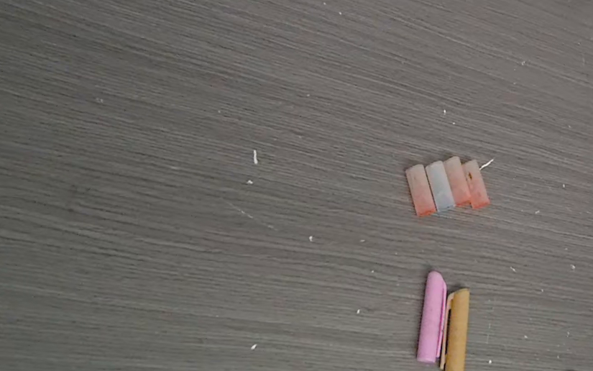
- Of the two, point (x=418, y=8) and point (x=302, y=238), which is closest to the camera?
A: point (x=418, y=8)
B: point (x=302, y=238)
- B
- I need the depth offset of point (x=543, y=57) relative to point (x=14, y=68), please.
A: 34 millimetres
B: 73 millimetres
- B
- Q: distance between point (x=14, y=68) and point (x=508, y=259)?
A: 253 millimetres
B: 365 millimetres
C: 176 millimetres
D: 122 millimetres
- B
- What is the depth value of point (x=508, y=259)?
A: 601 millimetres
B: 368 millimetres
- B
- Which one is closer up, point (x=127, y=138) or point (x=479, y=13)?
A: point (x=127, y=138)
B: point (x=479, y=13)
- A
- How far is it from point (x=543, y=57) over to point (x=302, y=238)?
A: 462 millimetres
B: 303 millimetres
- B
